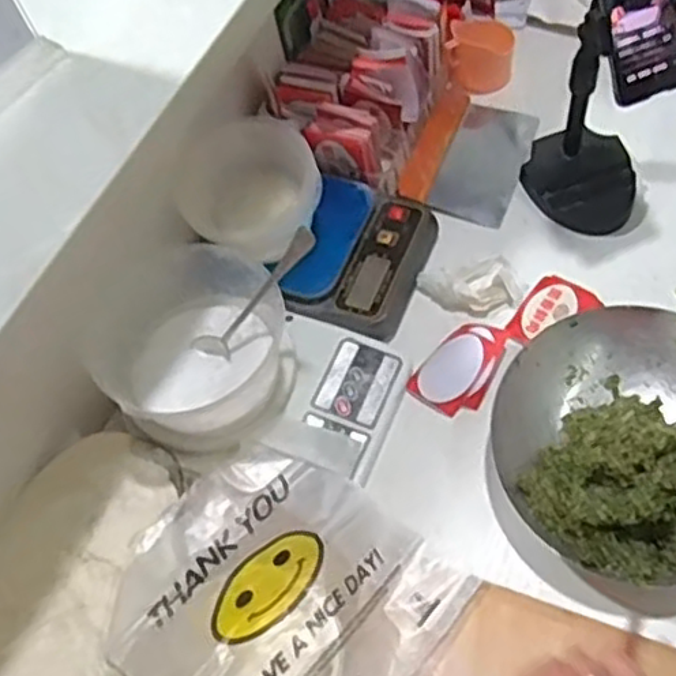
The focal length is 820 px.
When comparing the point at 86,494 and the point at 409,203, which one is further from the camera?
the point at 409,203

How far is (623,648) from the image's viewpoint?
541 mm

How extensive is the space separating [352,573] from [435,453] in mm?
129

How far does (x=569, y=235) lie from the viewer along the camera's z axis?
0.751 meters

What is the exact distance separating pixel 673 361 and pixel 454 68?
15.29 inches

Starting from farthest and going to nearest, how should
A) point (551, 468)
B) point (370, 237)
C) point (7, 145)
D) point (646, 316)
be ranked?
point (370, 237) > point (646, 316) > point (551, 468) > point (7, 145)

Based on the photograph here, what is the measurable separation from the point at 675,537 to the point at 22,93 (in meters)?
0.512

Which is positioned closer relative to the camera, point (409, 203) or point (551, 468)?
point (551, 468)

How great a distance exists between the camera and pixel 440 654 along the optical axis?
0.566 meters

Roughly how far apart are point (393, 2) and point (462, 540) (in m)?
0.544

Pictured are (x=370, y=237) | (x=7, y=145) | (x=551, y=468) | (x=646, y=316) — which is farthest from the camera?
(x=370, y=237)

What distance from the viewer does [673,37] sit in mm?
566

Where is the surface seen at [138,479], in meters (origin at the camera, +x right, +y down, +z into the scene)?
(-0.150, 0.109, 0.661)

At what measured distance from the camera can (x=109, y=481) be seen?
670 mm

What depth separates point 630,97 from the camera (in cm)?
57.9

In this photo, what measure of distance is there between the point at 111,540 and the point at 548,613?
0.326 m

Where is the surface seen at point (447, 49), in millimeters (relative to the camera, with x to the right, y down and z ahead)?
(114, -292, 809)

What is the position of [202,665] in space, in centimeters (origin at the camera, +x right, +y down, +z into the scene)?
(-8.5, 21.3, 55.5)

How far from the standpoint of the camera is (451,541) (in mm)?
638

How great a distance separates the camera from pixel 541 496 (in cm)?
58.7

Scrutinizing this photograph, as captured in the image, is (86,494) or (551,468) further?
(86,494)

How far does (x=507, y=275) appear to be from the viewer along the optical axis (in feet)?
2.378

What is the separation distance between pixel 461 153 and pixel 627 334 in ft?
0.880
